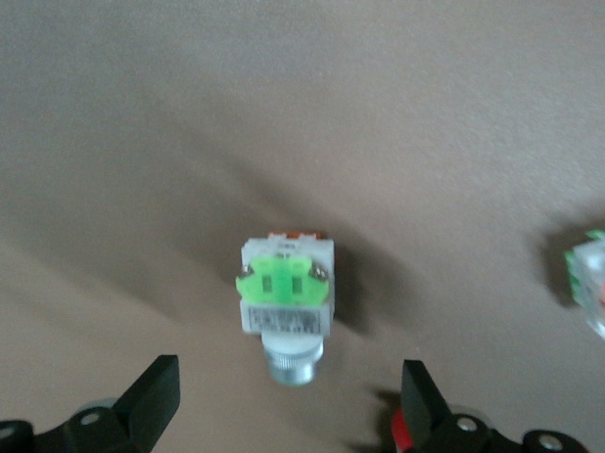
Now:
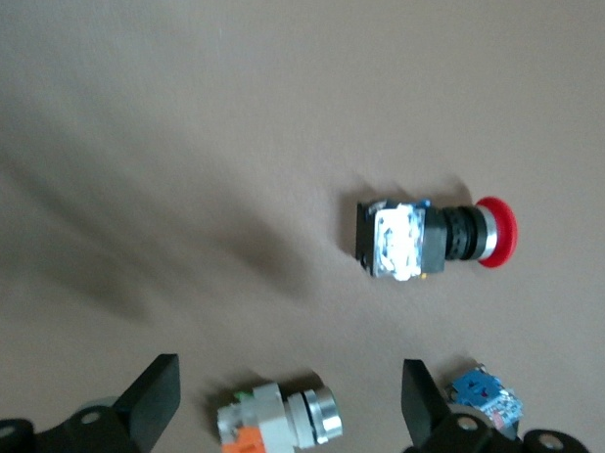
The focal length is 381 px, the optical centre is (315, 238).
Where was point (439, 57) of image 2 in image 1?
out of view
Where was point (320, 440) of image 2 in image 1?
out of view
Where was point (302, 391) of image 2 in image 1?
out of view
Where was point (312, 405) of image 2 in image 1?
out of view
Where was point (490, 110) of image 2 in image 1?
out of view
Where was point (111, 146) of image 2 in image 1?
out of view
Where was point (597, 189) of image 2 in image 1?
out of view
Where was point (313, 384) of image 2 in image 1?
out of view
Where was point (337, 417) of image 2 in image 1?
out of view
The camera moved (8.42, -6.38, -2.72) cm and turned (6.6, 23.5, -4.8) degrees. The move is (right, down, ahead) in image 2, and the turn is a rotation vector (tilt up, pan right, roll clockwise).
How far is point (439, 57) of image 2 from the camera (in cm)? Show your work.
Same point in image 1: out of view, so can't triangulate
Depth by eye ≈ 19.4 cm
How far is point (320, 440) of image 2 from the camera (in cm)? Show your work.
Same point in image 1: out of view, so can't triangulate
Depth by eye ≈ 20.1 cm
